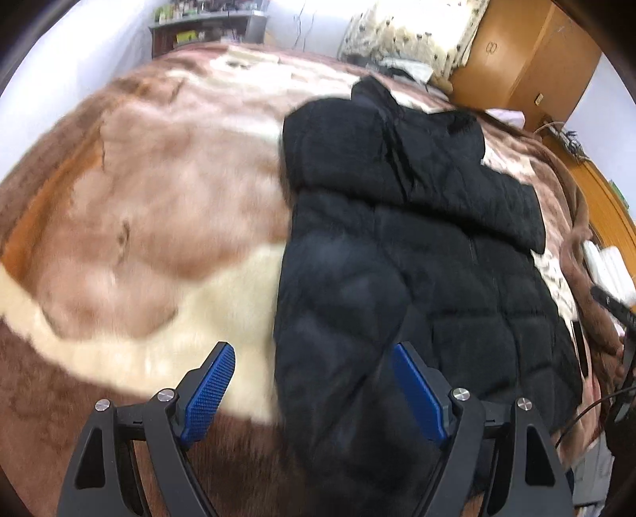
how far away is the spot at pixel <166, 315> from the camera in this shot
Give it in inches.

6.5 inches

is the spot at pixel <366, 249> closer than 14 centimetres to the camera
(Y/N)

N

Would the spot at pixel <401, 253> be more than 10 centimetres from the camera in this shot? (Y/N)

Y

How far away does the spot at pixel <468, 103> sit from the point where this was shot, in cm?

103.5 centimetres

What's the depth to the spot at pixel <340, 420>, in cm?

12.4 centimetres

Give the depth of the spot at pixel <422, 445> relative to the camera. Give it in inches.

4.6 inches

